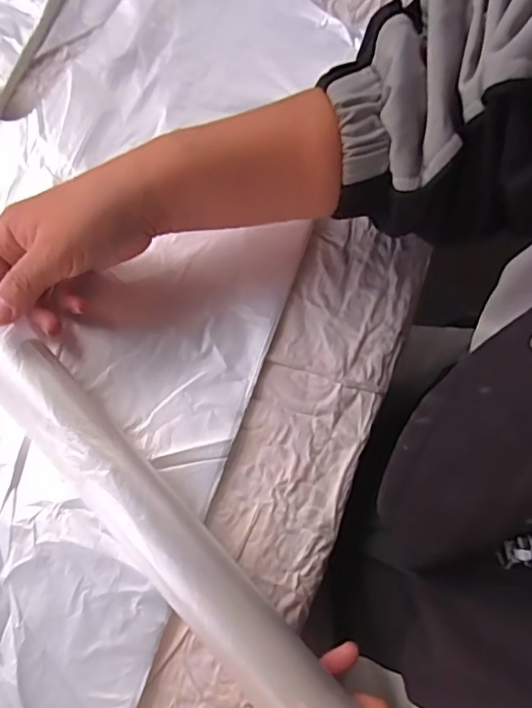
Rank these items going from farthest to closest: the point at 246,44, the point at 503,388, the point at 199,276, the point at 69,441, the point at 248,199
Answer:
the point at 246,44 → the point at 199,276 → the point at 248,199 → the point at 69,441 → the point at 503,388

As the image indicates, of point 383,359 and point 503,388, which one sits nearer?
point 503,388

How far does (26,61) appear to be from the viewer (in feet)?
1.312

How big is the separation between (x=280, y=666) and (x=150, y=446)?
0.138 meters

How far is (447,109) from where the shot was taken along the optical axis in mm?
286

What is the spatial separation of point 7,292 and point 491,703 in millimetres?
278

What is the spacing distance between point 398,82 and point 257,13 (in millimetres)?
211

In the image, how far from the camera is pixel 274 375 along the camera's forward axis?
0.348 meters

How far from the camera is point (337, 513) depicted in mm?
330

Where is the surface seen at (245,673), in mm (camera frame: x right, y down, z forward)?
(-11, 160, 256)

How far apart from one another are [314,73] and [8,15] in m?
0.234

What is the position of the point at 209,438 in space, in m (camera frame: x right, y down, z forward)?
(-0.037, 0.053, 0.322)

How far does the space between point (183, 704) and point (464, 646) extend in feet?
0.516

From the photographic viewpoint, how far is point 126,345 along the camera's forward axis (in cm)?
34.1

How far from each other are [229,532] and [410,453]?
160 millimetres

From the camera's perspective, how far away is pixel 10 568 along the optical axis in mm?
280

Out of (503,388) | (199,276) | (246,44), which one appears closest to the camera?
(503,388)

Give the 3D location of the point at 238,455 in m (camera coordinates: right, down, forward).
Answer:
(-0.020, 0.065, 0.329)

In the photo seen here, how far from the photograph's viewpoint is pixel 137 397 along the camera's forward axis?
32.9 cm

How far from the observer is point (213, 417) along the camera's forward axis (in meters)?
0.328

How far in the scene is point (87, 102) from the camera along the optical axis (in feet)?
1.279

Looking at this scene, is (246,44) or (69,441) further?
(246,44)
